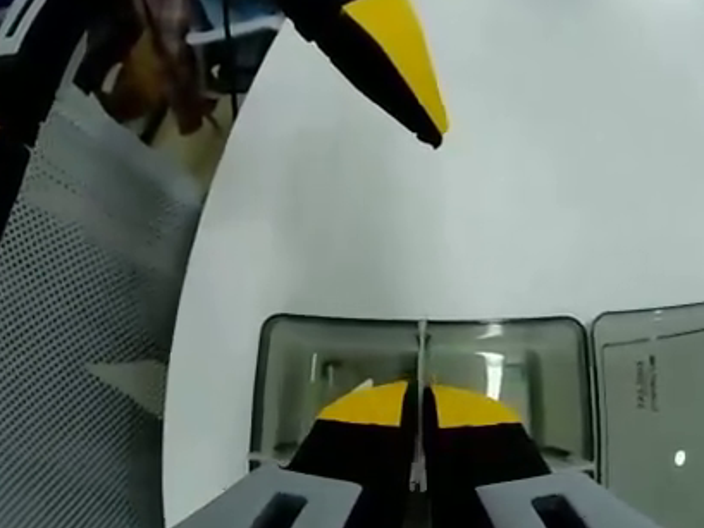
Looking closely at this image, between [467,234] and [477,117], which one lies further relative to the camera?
[477,117]

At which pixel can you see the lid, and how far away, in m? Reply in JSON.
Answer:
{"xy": [677, 405], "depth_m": 0.100}

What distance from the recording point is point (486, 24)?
0.820 feet

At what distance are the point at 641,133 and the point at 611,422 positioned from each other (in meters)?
0.20

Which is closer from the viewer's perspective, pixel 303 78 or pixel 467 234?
pixel 467 234

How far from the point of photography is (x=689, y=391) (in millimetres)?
100

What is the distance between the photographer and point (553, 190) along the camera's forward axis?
0.586ft

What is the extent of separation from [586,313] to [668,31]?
14.29 inches

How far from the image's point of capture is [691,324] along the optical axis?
0.11 metres

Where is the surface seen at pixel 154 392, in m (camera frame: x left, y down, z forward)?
(0.125, 0.081, 0.192)

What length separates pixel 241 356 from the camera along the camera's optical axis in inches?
6.98

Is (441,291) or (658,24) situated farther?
(658,24)

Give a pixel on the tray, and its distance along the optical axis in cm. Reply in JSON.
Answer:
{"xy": [300, 372], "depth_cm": 15.5}

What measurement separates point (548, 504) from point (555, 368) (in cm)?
8.6

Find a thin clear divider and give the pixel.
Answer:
(422, 356)

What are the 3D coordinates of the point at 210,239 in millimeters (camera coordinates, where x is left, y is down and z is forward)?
(86, -13, 209)

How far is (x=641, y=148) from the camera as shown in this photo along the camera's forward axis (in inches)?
6.93

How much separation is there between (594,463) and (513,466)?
6.3cm

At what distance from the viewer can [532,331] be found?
0.377 ft

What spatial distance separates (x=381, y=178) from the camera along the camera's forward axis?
0.20m
